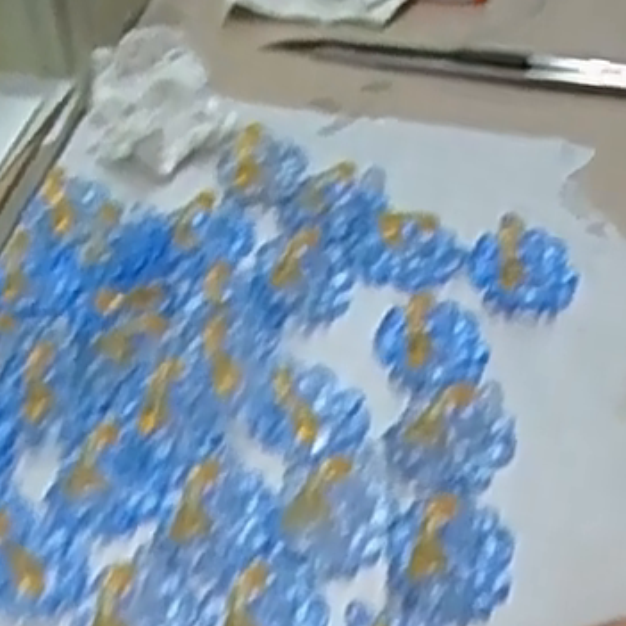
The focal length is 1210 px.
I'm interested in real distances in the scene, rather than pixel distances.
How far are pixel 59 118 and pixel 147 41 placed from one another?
47mm

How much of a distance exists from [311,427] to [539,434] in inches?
2.48

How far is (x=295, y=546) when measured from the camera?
1.016ft

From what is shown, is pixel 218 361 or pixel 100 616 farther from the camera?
pixel 218 361

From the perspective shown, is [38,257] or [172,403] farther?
[38,257]

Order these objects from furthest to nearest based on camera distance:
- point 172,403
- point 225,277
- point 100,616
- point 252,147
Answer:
point 252,147 > point 225,277 > point 172,403 > point 100,616

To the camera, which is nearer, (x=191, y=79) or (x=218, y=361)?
(x=218, y=361)

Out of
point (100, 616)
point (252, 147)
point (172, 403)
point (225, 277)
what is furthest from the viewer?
point (252, 147)

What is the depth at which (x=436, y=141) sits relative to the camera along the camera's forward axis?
436 mm

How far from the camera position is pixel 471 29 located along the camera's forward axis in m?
0.475

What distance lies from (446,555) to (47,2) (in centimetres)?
23.3

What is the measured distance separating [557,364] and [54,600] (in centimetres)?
15.9

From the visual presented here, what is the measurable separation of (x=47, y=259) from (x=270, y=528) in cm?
12.9

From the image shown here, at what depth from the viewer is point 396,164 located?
437 millimetres

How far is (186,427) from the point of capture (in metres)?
0.337

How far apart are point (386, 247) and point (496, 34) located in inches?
4.82

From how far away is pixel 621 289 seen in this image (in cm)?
37.8

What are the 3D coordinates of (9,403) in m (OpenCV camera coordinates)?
(-0.085, 0.026, 0.334)

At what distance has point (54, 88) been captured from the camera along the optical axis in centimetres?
42.9

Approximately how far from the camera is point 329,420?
341 mm

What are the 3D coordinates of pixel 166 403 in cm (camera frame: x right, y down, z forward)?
(-4.1, 2.5, 33.5)

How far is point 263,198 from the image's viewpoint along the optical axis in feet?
1.340

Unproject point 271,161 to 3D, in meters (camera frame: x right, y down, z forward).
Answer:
(-0.014, -0.053, 0.422)
